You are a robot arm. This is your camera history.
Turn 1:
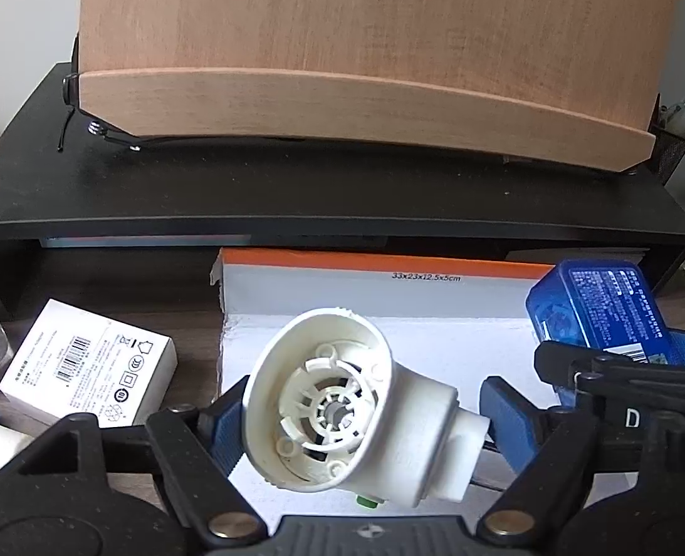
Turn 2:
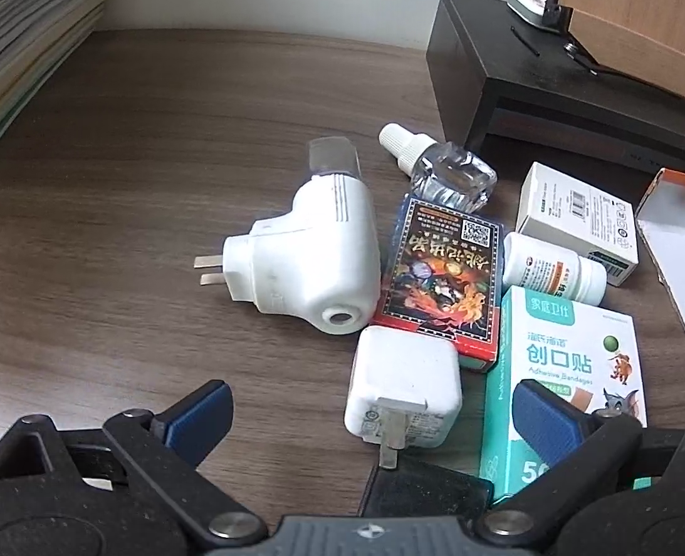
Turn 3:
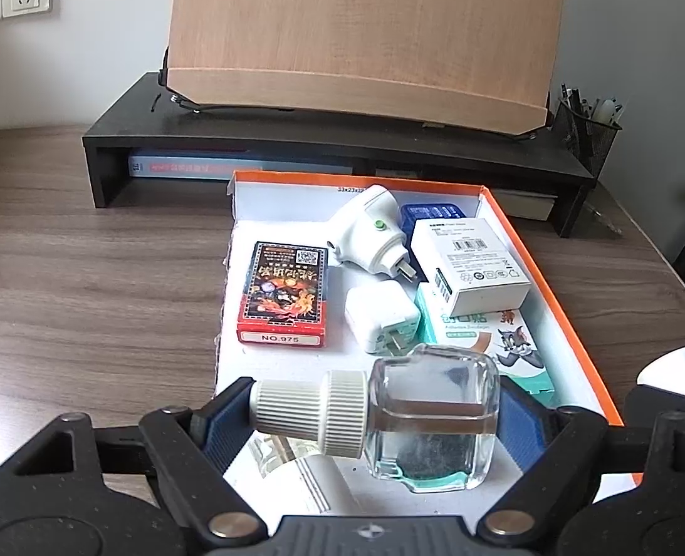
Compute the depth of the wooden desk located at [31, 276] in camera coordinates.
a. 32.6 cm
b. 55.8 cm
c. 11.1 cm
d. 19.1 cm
a.

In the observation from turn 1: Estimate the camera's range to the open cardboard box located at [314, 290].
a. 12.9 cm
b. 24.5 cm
b.

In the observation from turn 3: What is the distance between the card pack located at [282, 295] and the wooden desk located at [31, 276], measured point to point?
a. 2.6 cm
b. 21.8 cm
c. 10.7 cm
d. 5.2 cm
b.

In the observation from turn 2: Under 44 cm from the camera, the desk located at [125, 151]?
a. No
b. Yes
b.

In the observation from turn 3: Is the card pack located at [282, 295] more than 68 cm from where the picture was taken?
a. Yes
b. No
b.

